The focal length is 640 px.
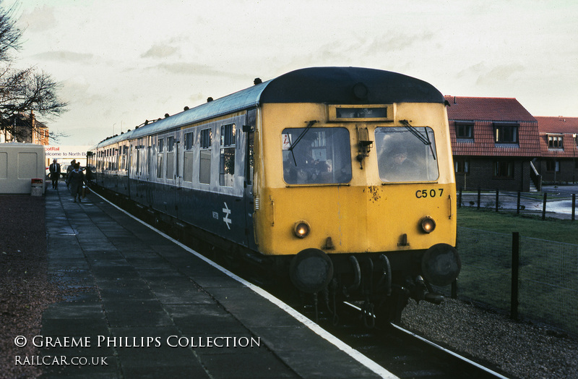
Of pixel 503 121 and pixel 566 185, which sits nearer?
pixel 503 121

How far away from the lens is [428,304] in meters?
10.8

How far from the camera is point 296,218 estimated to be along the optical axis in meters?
7.70

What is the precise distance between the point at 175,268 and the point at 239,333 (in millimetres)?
4191

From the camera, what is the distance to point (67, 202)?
93.6ft

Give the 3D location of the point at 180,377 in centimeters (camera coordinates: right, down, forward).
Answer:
(-81, 141, 480)

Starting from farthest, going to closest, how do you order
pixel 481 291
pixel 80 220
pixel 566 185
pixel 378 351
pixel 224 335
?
pixel 566 185
pixel 80 220
pixel 481 291
pixel 378 351
pixel 224 335

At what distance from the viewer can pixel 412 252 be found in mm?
8094

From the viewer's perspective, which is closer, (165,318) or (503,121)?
(165,318)

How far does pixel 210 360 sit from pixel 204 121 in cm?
651

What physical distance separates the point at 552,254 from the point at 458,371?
5187mm

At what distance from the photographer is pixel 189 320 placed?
21.7ft

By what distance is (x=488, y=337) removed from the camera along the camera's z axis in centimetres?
898

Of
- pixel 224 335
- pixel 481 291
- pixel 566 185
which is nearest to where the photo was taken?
pixel 224 335

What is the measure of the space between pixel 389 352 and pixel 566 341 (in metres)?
2.93

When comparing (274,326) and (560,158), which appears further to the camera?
(560,158)

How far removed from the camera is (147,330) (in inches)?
242

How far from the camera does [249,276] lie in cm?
955

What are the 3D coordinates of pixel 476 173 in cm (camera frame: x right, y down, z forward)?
(1359, -118, 4625)

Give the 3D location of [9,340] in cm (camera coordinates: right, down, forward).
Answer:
(-245, 132, 559)

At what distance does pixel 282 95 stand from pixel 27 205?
2094 cm

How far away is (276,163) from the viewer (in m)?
7.77

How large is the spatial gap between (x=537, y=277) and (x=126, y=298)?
7.04 meters
